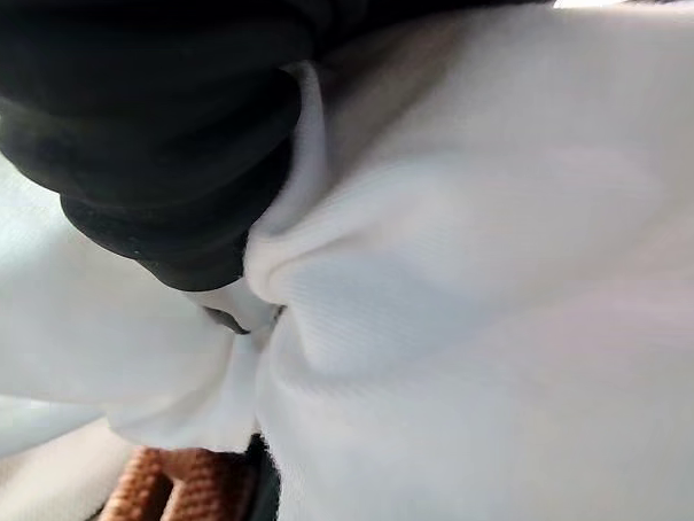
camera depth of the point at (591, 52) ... 6.3 cm.
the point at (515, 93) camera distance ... 6.3 cm.
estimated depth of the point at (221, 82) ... 5.0 cm.
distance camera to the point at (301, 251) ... 6.0 cm.
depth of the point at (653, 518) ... 5.2 cm.
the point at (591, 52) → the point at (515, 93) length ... 1.4 cm.
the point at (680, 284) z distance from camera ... 5.7 cm.
